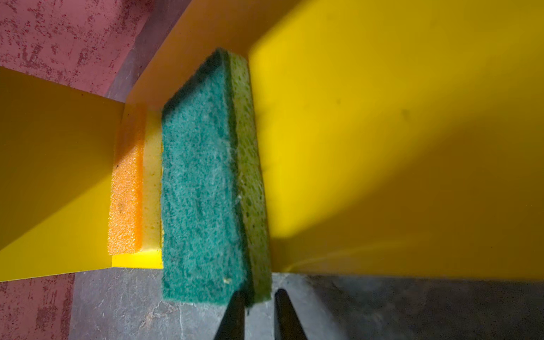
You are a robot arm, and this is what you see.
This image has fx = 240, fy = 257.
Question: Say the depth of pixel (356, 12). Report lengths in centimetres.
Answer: 9

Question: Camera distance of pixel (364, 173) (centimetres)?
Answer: 8

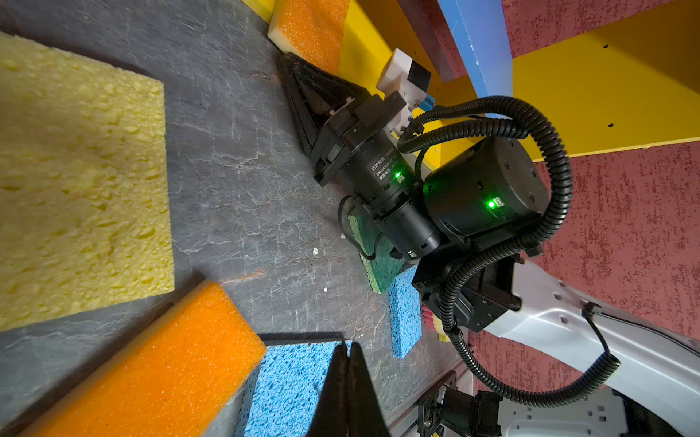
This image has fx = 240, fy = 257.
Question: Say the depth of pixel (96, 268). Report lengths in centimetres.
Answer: 13

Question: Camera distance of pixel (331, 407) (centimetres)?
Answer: 6

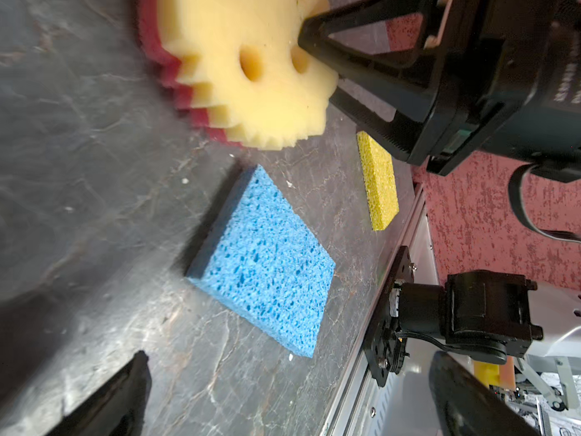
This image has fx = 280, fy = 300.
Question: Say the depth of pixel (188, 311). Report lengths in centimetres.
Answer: 15

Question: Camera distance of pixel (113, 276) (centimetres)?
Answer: 12

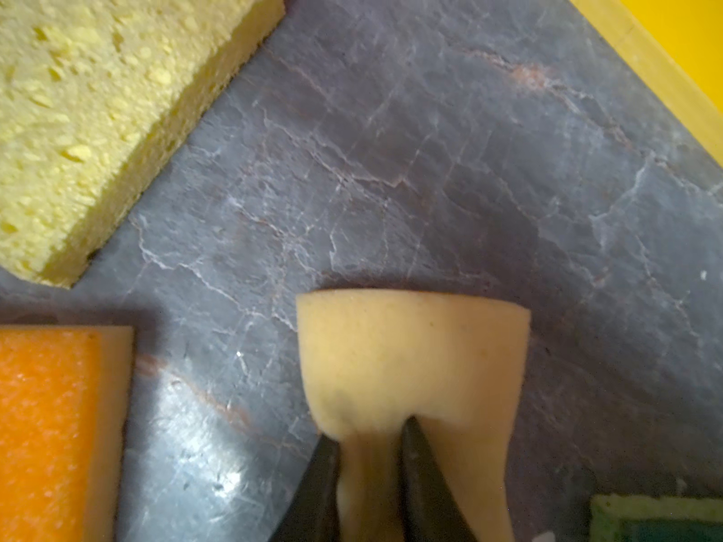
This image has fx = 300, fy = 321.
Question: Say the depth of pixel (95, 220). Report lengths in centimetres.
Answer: 9

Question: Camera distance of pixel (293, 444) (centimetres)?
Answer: 10

